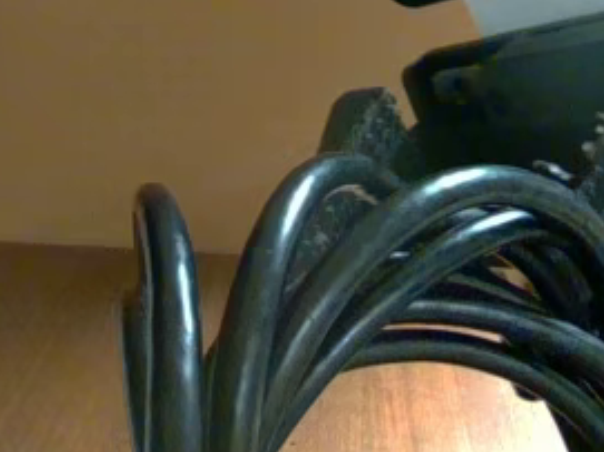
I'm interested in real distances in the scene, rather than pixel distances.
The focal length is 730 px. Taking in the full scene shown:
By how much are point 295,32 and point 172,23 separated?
0.138 m

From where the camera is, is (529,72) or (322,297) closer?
(322,297)

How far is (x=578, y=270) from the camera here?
0.441 ft

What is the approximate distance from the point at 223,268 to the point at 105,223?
172 millimetres

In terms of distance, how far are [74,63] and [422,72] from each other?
69.6 cm

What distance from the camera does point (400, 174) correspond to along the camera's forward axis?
228 mm

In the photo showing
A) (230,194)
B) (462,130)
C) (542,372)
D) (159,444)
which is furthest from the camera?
(230,194)

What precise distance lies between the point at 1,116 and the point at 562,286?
0.872 m

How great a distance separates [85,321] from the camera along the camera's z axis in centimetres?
79.7

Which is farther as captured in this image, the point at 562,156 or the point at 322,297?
the point at 562,156

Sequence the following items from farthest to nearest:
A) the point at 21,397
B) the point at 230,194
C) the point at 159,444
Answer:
the point at 230,194, the point at 21,397, the point at 159,444

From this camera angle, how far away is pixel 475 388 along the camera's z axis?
73.3 centimetres

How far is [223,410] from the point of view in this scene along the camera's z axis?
0.255 ft

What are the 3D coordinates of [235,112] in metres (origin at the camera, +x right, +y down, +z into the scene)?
(-0.081, -0.133, 0.854)

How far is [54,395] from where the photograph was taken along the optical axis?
0.681 meters

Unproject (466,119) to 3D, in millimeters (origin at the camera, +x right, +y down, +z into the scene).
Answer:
(49, -32, 227)

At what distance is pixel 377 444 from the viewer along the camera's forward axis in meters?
0.652

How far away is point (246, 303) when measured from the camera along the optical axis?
8.3 cm

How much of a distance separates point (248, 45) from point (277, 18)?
43mm

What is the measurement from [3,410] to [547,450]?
50.1 centimetres

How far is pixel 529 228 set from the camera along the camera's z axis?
0.121 m

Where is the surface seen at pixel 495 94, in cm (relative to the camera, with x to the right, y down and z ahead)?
(5.2, -3.6, 20.7)

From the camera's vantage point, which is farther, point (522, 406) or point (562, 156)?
point (522, 406)
